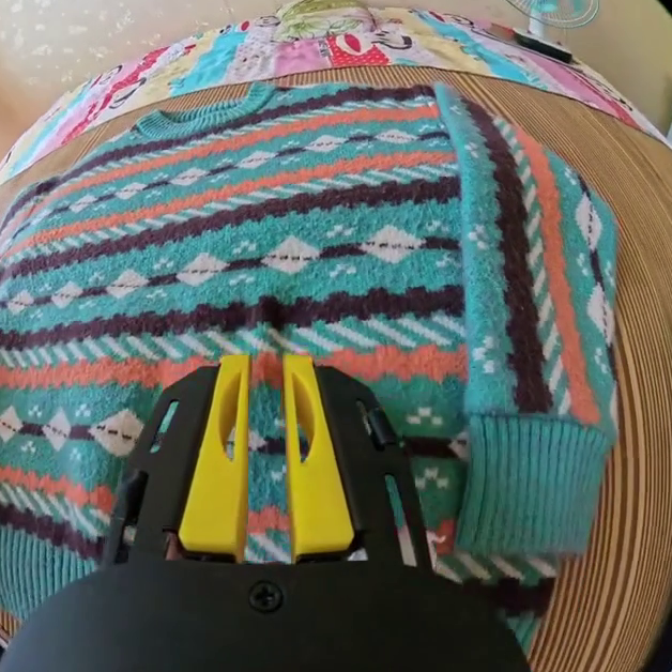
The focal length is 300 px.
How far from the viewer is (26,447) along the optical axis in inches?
5.96

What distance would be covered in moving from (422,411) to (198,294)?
7.08 inches

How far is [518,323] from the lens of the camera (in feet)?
0.568

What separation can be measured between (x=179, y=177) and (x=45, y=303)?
206 mm

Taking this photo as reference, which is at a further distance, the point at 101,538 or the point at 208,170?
the point at 208,170

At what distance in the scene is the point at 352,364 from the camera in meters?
0.184

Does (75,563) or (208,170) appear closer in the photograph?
(75,563)

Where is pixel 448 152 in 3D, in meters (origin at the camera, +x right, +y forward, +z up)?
(0.117, 0.262, 0.177)

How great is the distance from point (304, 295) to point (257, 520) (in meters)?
0.148

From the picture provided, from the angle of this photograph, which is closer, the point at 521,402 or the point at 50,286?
the point at 521,402

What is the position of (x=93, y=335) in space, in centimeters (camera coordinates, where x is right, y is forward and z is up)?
(-19.9, 19.6, 0.5)

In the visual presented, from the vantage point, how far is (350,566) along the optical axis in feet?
0.154

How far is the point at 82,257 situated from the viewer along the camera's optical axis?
241 millimetres

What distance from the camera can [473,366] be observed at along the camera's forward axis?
0.165 meters

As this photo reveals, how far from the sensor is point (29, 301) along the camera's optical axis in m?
0.222

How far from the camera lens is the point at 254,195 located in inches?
10.09

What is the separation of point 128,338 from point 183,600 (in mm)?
215

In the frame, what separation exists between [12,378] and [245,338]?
0.257m

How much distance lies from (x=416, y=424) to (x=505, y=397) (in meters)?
0.052

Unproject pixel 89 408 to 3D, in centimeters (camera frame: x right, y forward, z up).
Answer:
(-17.7, 16.5, -5.0)

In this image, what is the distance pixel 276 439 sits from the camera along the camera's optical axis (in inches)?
6.53
